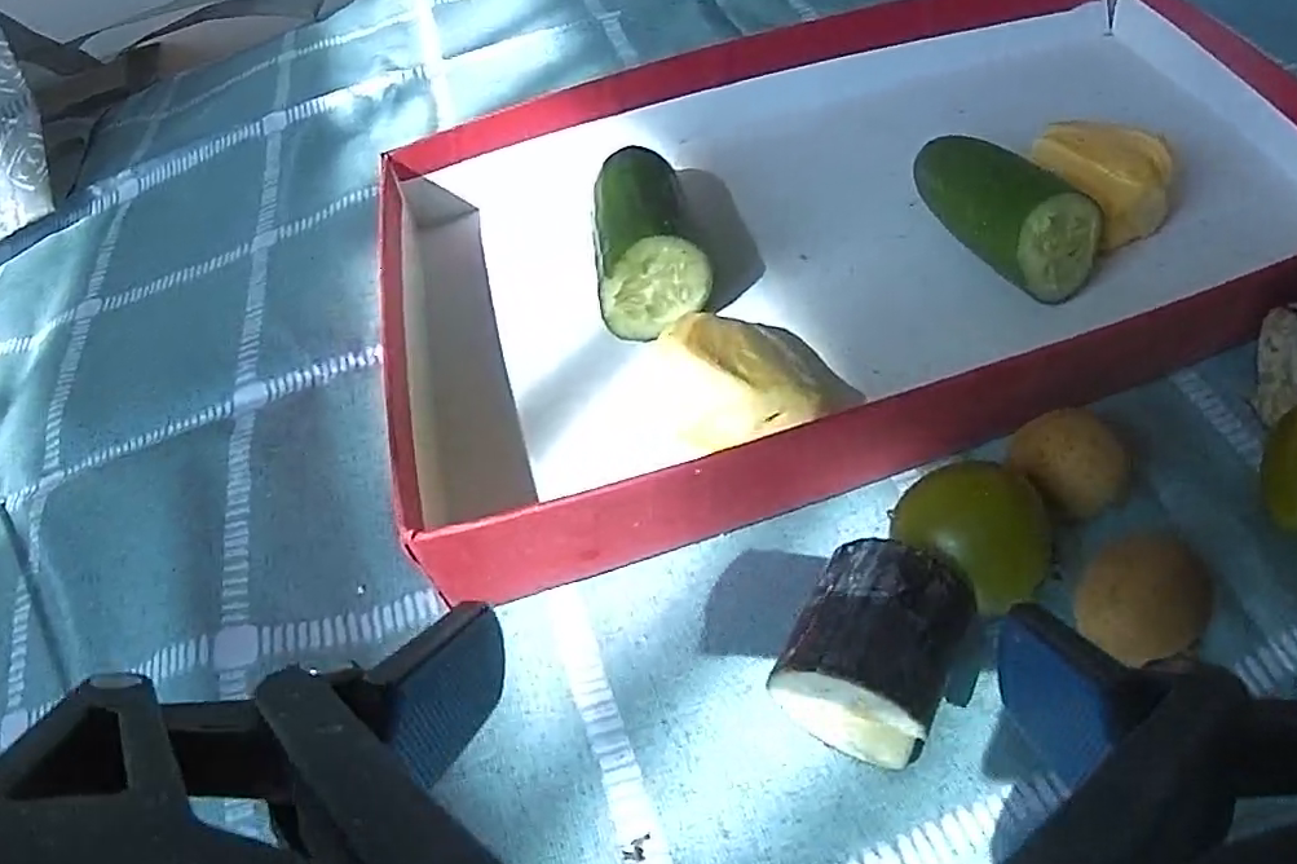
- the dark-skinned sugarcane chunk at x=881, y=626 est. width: 3 centimetres
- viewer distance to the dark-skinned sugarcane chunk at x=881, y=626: 18 centimetres
